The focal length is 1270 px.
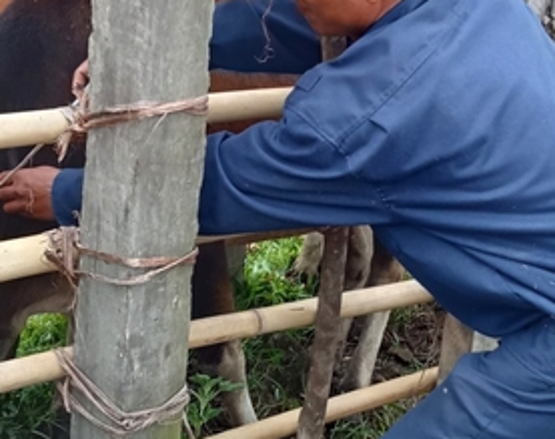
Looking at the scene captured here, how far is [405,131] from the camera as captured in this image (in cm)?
226

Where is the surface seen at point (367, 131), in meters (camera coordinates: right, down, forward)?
(0.16, -0.16, 2.26)

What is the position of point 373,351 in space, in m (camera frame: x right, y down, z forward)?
(0.33, 0.45, 4.36)

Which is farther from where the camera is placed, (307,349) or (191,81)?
(307,349)

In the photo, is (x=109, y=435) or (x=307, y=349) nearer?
(x=109, y=435)

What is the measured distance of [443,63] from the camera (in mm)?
2259

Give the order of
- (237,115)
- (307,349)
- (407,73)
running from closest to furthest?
(407,73) < (237,115) < (307,349)

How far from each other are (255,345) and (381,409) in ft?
2.03

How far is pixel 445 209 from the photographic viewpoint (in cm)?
237

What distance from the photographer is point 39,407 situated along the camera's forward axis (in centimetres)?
414

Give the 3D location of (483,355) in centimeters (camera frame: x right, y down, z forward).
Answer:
(41, 27, 253)

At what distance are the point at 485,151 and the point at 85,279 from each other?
2.70ft

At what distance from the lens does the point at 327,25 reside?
2.42m

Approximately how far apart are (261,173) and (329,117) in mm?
206

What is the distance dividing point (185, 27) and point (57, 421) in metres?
2.05

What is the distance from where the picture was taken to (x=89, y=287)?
251 centimetres

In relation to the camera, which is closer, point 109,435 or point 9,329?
point 109,435

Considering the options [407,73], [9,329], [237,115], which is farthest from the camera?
[9,329]

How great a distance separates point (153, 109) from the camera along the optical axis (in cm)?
231

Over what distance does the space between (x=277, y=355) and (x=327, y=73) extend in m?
2.26

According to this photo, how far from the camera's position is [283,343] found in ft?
14.9

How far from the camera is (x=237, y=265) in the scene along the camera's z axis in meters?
4.93

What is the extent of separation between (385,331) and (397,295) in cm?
132
